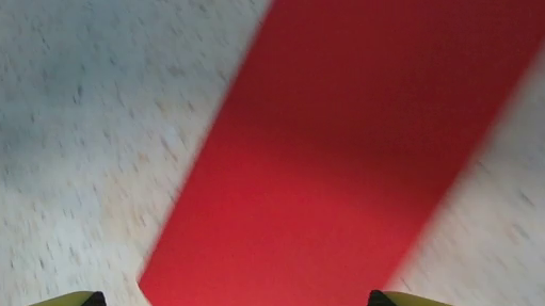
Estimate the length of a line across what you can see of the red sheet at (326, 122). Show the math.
Actual size ≈ 9.2 cm
Edges: (238, 78), (450, 184)
Size in the image = √((450 − 238)² + (184 − 78)²) = 237 px
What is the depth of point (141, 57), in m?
0.207
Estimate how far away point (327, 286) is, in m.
0.161
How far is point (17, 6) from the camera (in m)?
0.246
